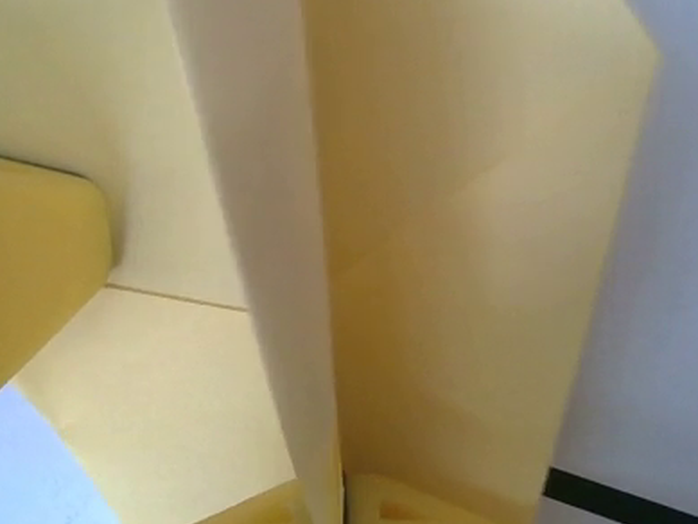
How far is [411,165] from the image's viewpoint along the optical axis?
0.091 meters

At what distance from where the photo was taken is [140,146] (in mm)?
100

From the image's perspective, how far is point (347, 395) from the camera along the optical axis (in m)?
0.097

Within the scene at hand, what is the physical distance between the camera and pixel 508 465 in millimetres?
92

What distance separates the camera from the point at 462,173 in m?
0.090

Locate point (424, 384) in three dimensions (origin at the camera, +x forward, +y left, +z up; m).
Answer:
(0.094, -0.010, -0.016)

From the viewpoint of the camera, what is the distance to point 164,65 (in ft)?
0.319

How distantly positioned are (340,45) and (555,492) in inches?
2.53

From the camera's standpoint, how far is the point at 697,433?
0.285ft

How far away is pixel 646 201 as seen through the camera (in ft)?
0.284

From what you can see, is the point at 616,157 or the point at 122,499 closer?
the point at 616,157

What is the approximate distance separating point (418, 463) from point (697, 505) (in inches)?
1.34

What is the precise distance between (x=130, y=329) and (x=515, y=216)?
0.193ft

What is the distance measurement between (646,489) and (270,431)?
50 millimetres

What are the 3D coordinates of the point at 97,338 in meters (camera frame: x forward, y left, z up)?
(0.108, 0.039, -0.012)

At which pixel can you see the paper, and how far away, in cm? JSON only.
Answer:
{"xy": [467, 176], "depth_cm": 9.0}

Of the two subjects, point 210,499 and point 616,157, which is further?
point 210,499
